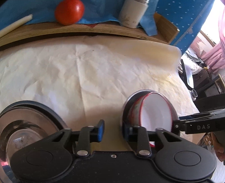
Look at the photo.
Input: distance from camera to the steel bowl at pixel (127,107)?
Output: 14.4 centimetres.
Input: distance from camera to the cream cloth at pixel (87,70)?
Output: 22.9 centimetres.
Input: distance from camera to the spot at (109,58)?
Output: 27.2 centimetres.
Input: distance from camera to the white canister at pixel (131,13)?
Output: 23.0 centimetres.
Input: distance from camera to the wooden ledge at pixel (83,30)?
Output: 21.5 centimetres.
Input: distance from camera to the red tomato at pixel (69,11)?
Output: 16.3 centimetres.
